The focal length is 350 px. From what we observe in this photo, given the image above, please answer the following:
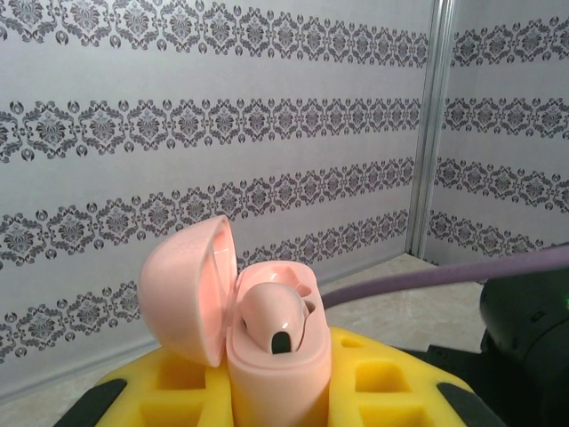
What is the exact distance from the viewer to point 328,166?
70.8cm

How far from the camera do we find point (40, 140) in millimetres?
433

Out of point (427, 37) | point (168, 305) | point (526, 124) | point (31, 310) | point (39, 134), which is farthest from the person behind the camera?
point (427, 37)

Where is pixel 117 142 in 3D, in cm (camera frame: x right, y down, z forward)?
(-22.3, -10.2, 48.2)

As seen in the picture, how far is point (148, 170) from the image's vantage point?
0.515 m

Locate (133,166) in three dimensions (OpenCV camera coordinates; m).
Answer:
(-0.209, -0.072, 0.503)

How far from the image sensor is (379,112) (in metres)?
0.746

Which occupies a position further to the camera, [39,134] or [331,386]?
[39,134]

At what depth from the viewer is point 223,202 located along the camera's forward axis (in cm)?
59.8

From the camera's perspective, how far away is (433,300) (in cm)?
67.7

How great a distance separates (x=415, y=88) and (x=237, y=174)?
0.478m

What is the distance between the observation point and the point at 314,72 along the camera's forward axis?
24.82 inches

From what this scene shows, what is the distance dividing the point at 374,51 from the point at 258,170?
0.346m

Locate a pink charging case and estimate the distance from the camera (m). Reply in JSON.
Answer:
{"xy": [280, 366], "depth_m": 0.059}

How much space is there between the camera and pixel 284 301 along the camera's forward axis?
0.218 ft

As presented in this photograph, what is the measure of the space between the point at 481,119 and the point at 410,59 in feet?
0.654

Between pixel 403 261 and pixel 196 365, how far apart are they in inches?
32.82

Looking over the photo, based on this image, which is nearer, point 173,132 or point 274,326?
point 274,326
